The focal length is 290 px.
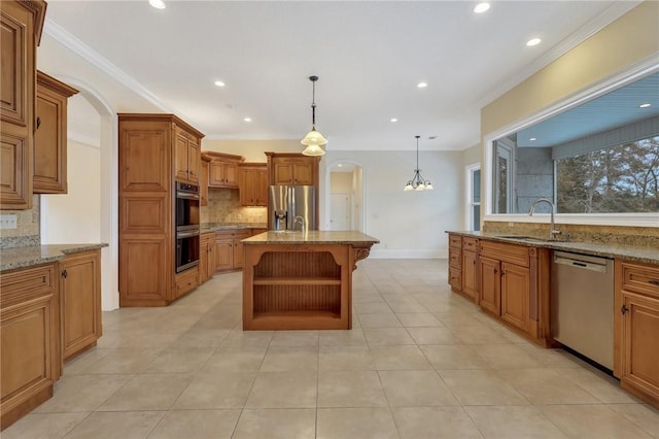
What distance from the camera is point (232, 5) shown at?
7.93 ft

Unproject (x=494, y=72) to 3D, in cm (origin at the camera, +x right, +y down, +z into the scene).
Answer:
(203, -180, 353)

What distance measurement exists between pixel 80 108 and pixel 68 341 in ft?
14.1

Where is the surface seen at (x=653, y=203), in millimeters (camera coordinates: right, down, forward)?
(2550, -126, 2268)

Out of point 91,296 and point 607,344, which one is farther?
point 91,296

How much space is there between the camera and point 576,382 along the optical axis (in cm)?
202

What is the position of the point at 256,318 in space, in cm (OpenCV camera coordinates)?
(-75, 103, 297)

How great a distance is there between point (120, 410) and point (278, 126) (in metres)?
4.94

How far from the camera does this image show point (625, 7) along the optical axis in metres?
2.35

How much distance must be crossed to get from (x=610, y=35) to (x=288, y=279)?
3659mm

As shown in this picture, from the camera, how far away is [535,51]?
10.0 feet

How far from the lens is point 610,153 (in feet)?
8.84

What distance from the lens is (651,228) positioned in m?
2.19

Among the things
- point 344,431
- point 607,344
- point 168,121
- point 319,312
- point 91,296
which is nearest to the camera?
point 344,431

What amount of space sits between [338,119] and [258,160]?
2.07m

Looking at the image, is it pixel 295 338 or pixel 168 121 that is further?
pixel 168 121

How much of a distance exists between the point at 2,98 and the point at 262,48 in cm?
210

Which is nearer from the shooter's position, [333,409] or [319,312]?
[333,409]

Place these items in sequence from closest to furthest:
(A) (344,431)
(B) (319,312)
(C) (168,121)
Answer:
(A) (344,431) → (B) (319,312) → (C) (168,121)

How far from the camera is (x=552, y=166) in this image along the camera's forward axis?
3.49m

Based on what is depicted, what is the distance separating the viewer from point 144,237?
370 cm

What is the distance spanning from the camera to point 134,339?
2.73 meters

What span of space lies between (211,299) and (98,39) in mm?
3192
